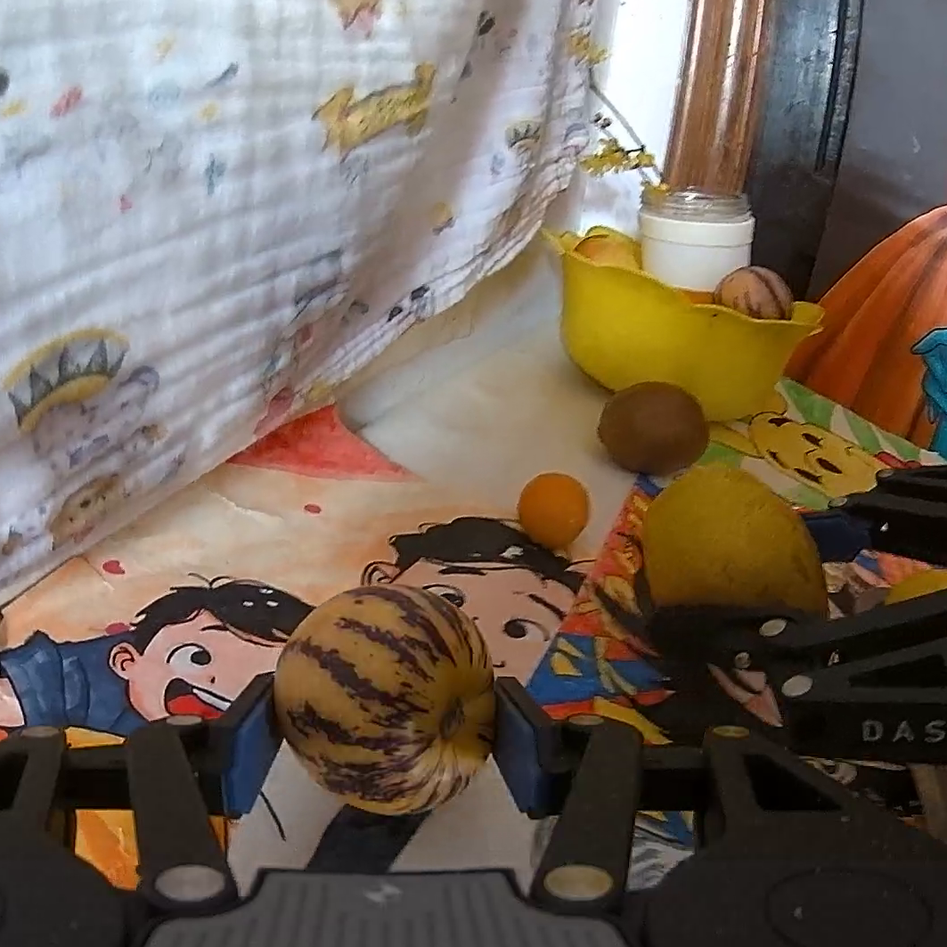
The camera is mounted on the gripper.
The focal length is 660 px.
To fit around the small orange, the fingers should spread 3.2 cm.
From the lens, the small orange is about 27.9 cm away.
The picture puts the wooden post at a depth of 39.9 cm.
Looking through the camera, the white jar is about 35.8 cm away.
